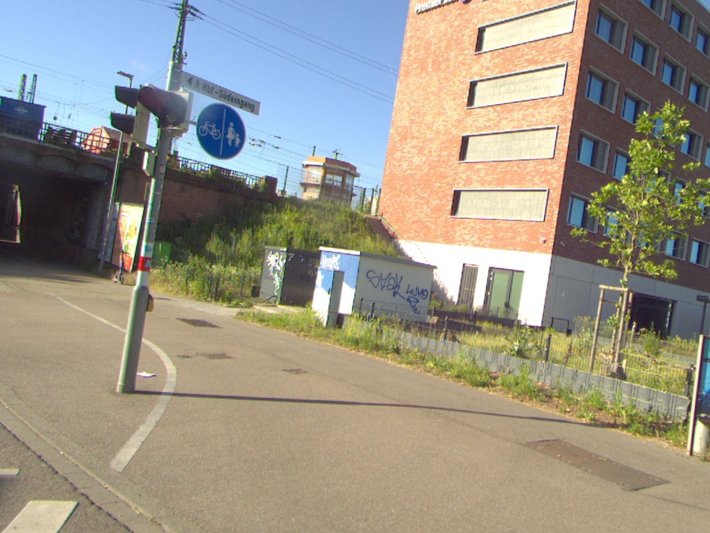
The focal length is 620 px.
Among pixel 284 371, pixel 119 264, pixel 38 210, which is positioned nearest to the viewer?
pixel 284 371

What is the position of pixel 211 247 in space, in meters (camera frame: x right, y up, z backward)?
(-6.39, 0.80, -29.54)

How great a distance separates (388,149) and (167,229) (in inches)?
583

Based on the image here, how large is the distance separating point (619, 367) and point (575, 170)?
68.0ft

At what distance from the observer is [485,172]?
32.7m

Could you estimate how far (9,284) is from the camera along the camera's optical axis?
768 inches

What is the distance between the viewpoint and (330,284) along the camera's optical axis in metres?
15.0

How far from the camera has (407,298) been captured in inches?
723

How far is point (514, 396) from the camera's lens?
8554 mm

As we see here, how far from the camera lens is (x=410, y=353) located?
11.9 metres

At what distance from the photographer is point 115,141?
109 ft

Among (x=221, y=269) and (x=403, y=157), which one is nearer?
(x=221, y=269)

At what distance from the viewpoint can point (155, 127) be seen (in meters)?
6.62

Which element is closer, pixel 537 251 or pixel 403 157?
pixel 537 251

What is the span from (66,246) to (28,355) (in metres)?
32.4

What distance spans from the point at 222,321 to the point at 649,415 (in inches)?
395

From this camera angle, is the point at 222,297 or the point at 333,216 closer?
the point at 222,297

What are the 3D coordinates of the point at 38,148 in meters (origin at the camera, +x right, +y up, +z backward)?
(-14.44, 5.24, -31.58)

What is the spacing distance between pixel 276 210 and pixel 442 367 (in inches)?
1065

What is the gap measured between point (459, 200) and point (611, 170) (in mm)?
8671

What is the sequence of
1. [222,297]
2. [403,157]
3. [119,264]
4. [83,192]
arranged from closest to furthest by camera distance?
1. [222,297]
2. [119,264]
3. [83,192]
4. [403,157]

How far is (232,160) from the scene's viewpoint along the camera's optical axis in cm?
734

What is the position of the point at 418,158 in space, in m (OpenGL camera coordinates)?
(3.97, 6.39, -37.69)
